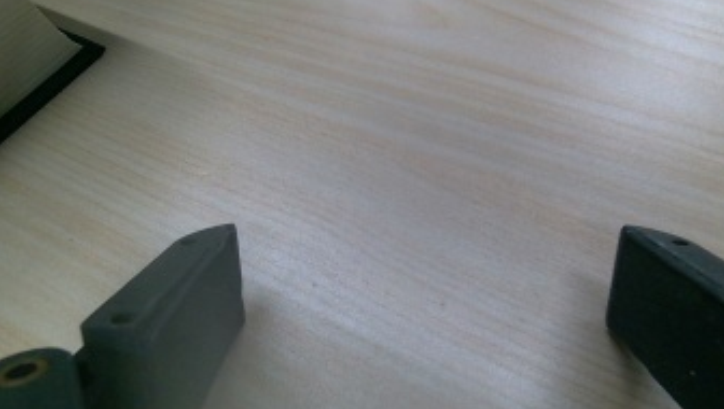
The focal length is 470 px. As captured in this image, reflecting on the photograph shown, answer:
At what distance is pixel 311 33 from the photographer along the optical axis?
150mm

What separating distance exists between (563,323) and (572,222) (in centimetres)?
2.6

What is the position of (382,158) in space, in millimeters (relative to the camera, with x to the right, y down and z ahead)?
(6, -12, 124)

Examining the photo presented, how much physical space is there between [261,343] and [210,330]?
0.03 m

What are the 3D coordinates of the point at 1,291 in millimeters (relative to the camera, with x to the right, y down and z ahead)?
(-82, 20, 109)

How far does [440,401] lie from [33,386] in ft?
0.23

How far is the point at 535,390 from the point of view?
3.63 inches

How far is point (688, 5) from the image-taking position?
0.494ft

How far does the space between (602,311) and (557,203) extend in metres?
0.03

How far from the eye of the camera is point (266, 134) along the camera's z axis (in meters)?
0.13

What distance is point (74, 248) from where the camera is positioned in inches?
4.50

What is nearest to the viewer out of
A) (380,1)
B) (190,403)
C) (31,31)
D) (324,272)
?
(190,403)

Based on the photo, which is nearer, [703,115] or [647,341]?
[647,341]

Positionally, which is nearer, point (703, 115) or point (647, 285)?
point (647, 285)

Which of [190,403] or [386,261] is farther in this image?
[386,261]

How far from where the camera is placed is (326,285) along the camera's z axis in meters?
0.11

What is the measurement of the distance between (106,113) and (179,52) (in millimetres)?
29

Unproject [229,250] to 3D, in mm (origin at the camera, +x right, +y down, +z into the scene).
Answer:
(-23, 8, 82)

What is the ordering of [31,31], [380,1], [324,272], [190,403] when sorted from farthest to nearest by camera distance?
[380,1] → [31,31] → [324,272] → [190,403]

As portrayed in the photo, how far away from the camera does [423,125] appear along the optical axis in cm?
12.9

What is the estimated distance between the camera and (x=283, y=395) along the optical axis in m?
0.09

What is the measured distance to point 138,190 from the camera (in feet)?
0.40

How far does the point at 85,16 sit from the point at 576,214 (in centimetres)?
16.3
